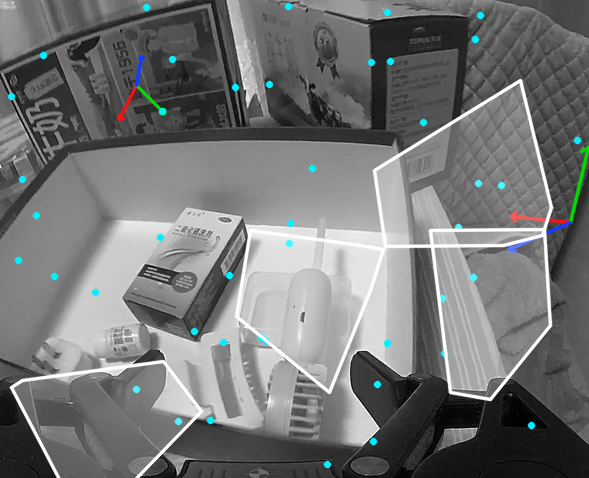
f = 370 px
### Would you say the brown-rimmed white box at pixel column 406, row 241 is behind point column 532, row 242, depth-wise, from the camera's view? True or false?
false

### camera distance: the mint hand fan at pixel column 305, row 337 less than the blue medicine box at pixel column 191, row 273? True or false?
true

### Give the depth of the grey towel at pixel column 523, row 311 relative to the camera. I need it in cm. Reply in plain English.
I'd estimate 51.8 centimetres.

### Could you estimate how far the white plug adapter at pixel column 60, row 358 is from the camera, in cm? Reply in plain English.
26.5 centimetres or so.

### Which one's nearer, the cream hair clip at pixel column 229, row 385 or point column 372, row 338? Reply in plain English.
The cream hair clip at pixel column 229, row 385, it seems.

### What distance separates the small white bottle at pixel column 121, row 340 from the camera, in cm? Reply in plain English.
Estimated at 28.2 centimetres.

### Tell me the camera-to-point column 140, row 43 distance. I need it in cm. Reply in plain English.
Roughly 33.5 centimetres from the viewpoint.

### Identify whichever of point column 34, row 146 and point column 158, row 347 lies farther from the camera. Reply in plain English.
Point column 34, row 146 is more distant.

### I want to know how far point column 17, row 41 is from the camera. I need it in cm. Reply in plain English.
Point column 17, row 41 sits about 104.3 centimetres away.

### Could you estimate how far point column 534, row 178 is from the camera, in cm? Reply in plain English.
57.3 centimetres, roughly.

